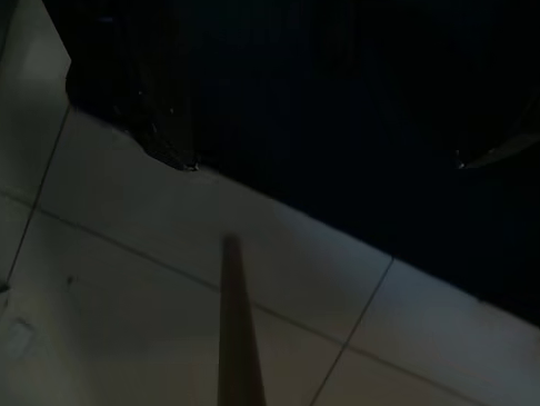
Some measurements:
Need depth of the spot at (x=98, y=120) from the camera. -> 71.6 cm
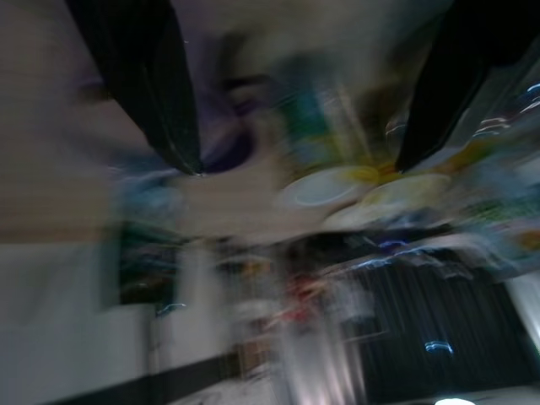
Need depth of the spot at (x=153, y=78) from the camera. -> 6.8 cm
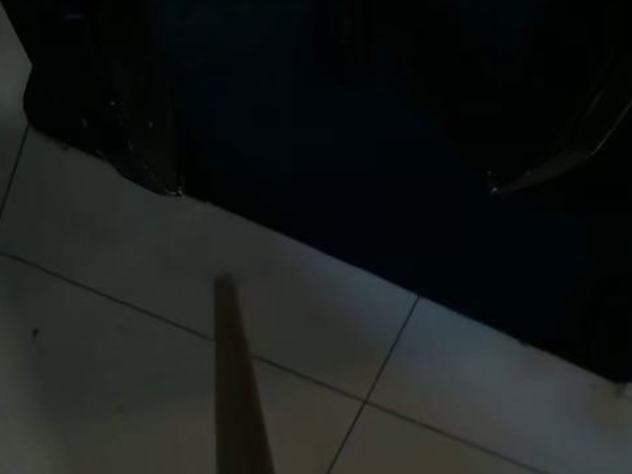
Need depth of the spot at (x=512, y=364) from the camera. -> 75.1 cm
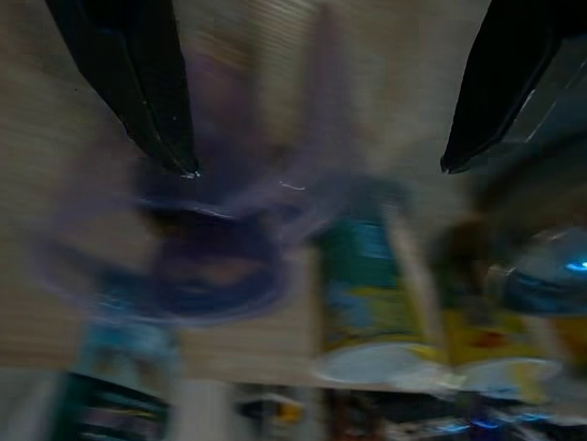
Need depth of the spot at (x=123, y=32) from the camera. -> 6.3 cm
